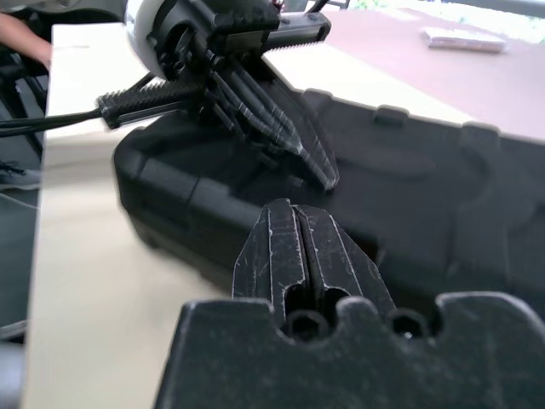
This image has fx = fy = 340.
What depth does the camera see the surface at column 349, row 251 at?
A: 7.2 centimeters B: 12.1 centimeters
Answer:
A
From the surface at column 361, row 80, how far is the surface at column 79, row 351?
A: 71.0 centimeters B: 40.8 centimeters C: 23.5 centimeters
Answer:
B
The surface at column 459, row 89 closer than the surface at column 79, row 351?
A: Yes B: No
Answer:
B
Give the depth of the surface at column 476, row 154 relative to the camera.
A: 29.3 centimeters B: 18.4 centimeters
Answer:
B
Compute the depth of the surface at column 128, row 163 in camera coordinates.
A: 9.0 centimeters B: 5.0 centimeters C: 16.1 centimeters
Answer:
C
